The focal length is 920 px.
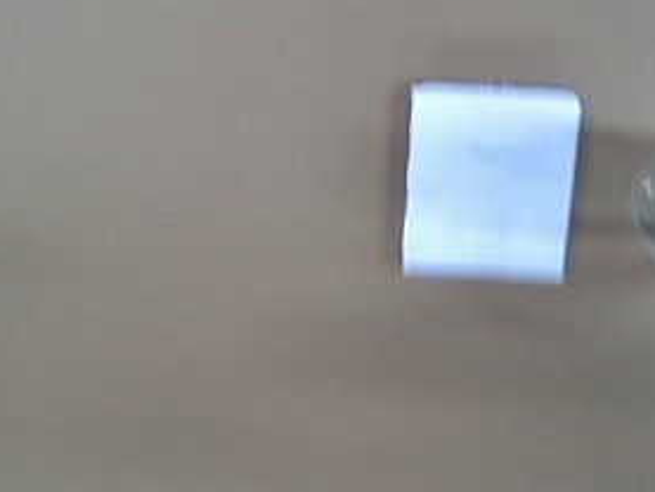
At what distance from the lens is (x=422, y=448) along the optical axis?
46.0 cm

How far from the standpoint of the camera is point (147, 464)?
457 mm

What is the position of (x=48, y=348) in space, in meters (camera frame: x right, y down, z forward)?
(-0.131, 0.048, 0.439)

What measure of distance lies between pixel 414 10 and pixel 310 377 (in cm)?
18.0

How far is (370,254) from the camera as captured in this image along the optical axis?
0.432m

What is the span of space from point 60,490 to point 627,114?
32.8cm

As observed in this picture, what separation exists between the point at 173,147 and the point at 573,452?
24.9cm

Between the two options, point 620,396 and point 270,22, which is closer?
point 270,22

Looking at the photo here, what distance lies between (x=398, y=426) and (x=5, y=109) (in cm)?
23.7

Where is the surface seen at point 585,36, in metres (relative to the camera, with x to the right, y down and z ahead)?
(0.117, -0.095, 0.407)

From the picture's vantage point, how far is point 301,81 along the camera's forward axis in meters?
0.409

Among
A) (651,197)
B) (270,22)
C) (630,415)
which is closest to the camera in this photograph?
(270,22)

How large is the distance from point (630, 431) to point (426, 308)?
0.412ft

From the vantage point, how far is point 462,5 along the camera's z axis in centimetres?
40.2

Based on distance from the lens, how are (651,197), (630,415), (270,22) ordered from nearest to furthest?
(270,22), (651,197), (630,415)

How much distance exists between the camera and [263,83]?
16.10 inches

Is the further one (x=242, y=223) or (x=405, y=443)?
(x=405, y=443)

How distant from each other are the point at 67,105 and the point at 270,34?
0.095m

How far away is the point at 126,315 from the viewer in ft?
1.429

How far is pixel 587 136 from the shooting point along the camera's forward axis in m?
0.420

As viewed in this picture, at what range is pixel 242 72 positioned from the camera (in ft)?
1.336

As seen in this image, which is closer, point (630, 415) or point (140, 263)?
point (140, 263)

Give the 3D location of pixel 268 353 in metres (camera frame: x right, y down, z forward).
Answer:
(-0.028, 0.051, 0.443)
